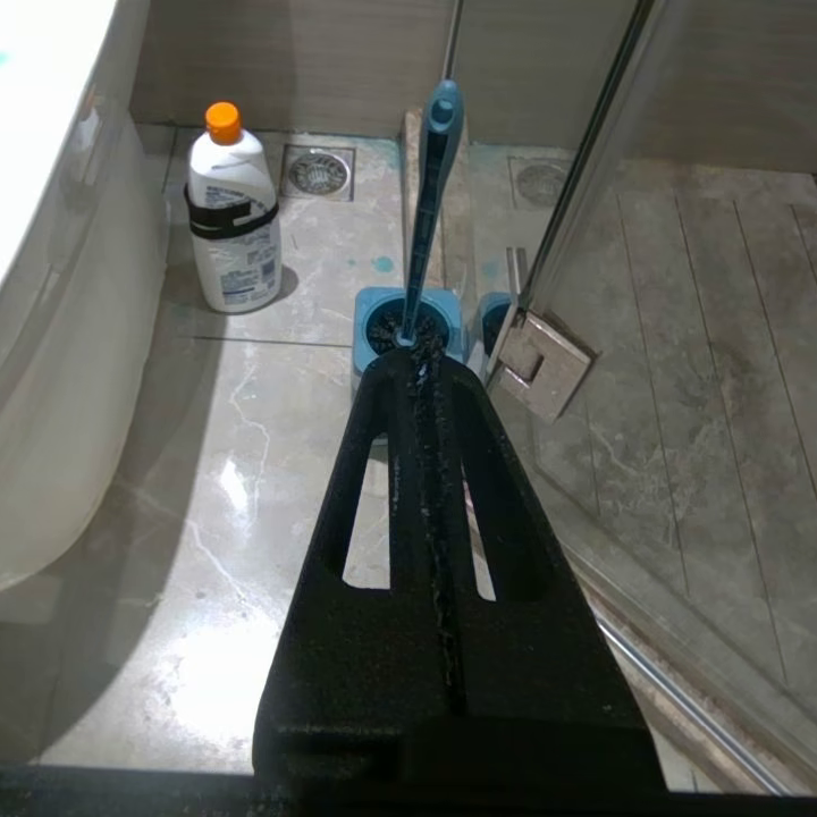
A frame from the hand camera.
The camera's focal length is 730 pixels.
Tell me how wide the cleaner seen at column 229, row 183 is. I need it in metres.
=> 0.09 metres.
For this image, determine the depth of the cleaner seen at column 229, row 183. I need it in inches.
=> 27 inches.
